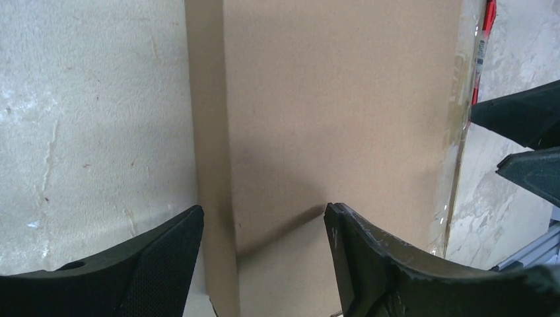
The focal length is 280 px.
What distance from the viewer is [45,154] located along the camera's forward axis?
0.139 metres

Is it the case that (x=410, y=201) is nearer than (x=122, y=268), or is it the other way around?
(x=122, y=268)

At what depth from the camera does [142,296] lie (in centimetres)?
7.6

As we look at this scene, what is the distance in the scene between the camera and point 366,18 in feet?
0.473

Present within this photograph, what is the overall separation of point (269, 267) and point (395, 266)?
8.7 cm

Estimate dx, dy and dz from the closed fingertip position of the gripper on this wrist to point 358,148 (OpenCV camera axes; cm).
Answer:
(4.9, -3.1, 1.1)

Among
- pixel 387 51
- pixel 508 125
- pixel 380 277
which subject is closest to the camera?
pixel 380 277

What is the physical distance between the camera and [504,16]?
1.071 ft

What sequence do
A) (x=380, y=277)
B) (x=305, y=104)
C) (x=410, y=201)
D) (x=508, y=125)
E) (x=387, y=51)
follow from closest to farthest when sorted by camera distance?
(x=380, y=277) → (x=305, y=104) → (x=387, y=51) → (x=410, y=201) → (x=508, y=125)

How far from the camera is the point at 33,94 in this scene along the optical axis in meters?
0.132

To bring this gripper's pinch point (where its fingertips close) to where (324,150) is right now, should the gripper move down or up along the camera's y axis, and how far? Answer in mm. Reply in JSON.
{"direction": "up", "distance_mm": 30}

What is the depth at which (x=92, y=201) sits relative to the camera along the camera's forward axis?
0.501ft

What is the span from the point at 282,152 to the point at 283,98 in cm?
2.5

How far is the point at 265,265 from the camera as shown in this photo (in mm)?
143

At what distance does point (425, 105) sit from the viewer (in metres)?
0.182

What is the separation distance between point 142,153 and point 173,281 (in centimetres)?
9.0

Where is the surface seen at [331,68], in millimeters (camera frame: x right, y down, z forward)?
(23, -46, 139)

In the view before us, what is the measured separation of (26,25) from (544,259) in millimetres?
824

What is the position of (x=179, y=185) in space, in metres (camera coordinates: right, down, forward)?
(-0.065, 0.015, 0.175)

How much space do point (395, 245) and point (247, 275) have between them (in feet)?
0.259

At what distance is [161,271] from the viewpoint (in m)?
0.089

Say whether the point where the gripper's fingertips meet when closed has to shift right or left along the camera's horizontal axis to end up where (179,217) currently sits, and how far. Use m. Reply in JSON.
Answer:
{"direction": "left", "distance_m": 0.036}

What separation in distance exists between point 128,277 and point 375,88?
0.142 metres

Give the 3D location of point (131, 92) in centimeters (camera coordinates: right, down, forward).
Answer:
(-8.3, -3.7, 15.2)

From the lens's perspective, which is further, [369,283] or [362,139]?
[362,139]

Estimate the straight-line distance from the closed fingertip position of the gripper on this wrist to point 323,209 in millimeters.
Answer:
30

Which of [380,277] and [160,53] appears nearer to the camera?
[380,277]
